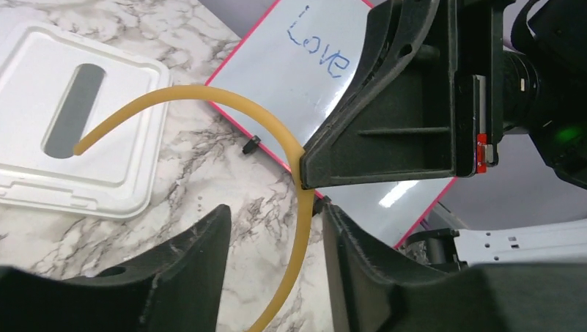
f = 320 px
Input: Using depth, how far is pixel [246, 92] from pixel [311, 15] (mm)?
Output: I'd say 169 mm.
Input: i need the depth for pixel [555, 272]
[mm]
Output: I'd estimate 34 mm.
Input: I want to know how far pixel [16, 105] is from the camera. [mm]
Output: It's roughly 380 mm from the lens.
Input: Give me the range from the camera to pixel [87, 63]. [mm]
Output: About 461 mm.
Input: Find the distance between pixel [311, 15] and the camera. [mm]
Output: I'd say 530 mm.
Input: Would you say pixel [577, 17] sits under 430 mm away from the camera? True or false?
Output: true
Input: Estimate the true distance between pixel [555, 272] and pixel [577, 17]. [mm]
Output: Somewhere around 212 mm.
